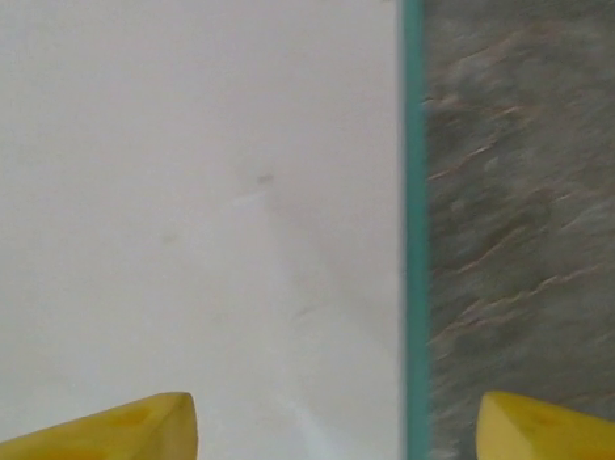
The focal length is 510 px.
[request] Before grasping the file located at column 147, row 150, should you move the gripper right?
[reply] nope
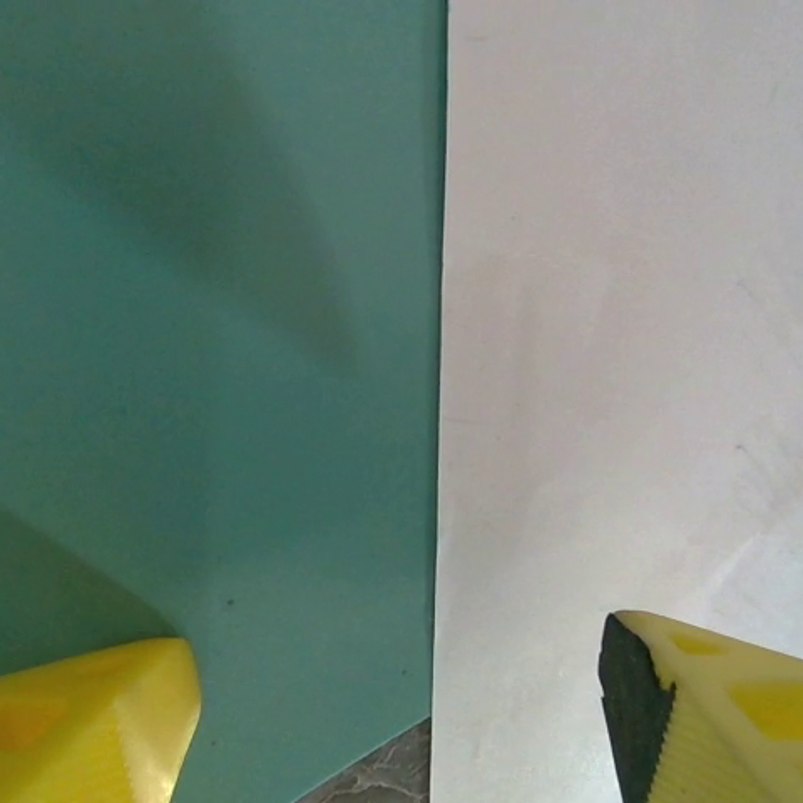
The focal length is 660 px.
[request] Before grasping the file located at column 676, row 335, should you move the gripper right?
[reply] yep
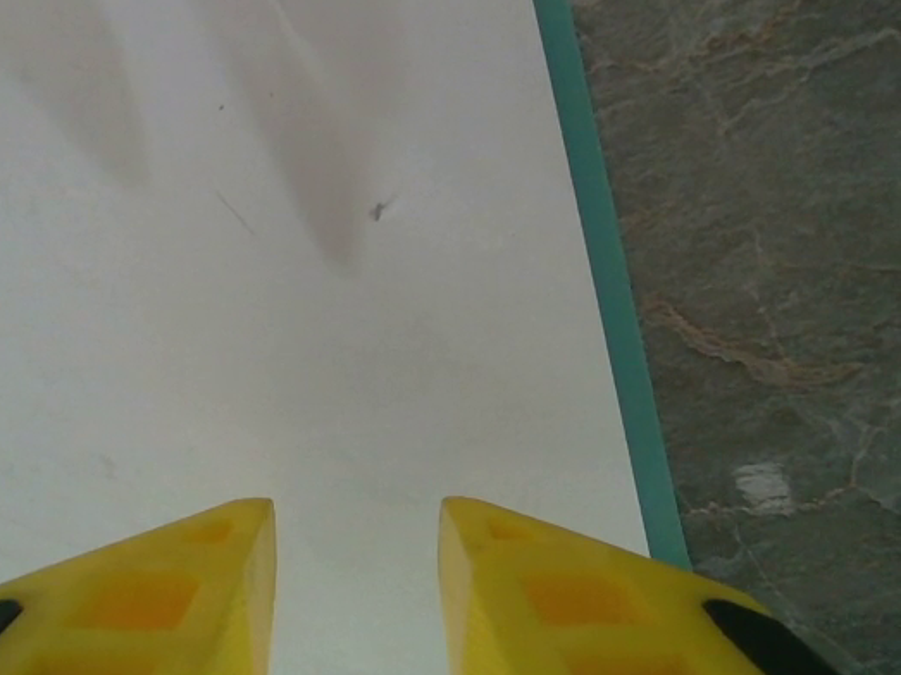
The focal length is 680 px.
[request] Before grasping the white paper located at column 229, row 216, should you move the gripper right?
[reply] nope
